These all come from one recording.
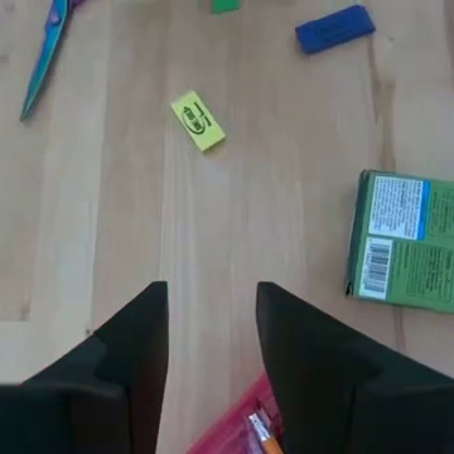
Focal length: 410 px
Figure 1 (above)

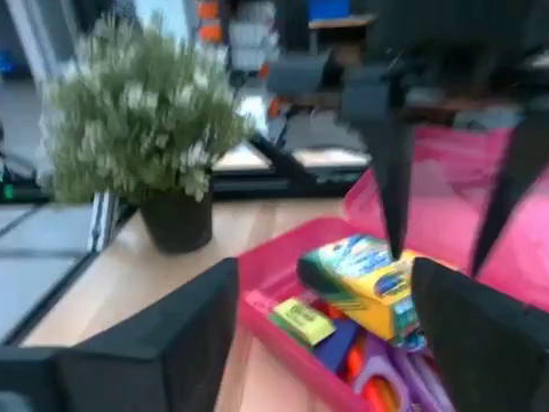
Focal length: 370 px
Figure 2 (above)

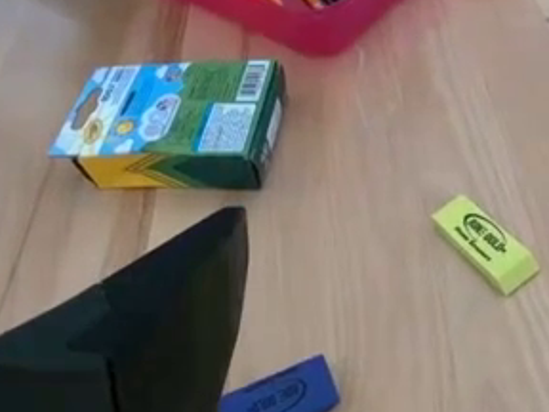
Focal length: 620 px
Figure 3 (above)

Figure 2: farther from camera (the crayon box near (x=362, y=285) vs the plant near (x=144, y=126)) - The plant
